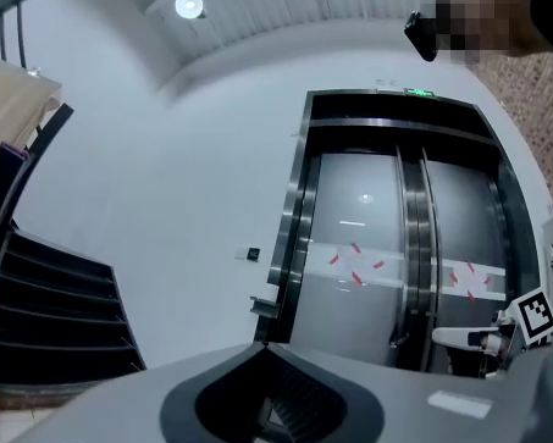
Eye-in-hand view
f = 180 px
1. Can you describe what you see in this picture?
I see a tilted view of a white-walled room with dark-framed glass double doors bearing red and white markings, a black slatted object on the left, and part of a gripper along the bottom edge.
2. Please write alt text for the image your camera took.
Tilted wide-angle view of metal-framed glass doors in a white wall, with a green lit sign above them.
3. Compute the depth of pixel (184, 104) in camera coordinates. In meters, please.
about 3.02 m
4. In this picture, how far from the camera is pixel (352, 118), in meters?
about 1.58 m
5. Where along the depth axis is the point at (265, 305), counting from the camera, in meters?
about 1.01 m
6. what is distance between the point at (265, 305) and pixel (128, 227)
In meters, please.
about 1.94 m
